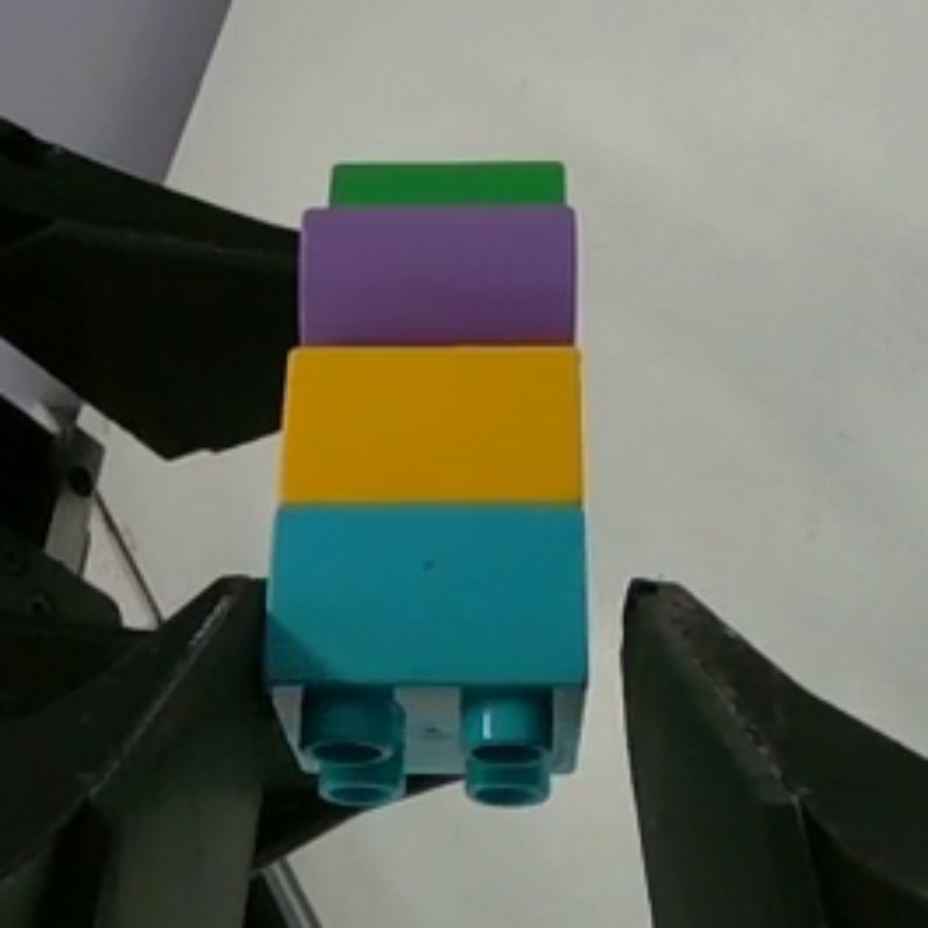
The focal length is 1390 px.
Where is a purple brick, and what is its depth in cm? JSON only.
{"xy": [390, 271], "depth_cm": 16.0}
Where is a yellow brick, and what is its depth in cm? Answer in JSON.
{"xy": [460, 421], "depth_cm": 14.3}
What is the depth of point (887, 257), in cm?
34.0
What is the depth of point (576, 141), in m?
0.435
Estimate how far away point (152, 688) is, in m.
0.110
